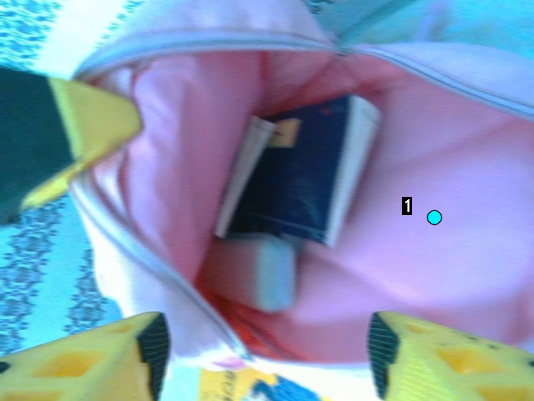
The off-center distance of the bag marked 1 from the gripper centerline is 11.9 cm to the right.
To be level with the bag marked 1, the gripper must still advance 13.7 cm.
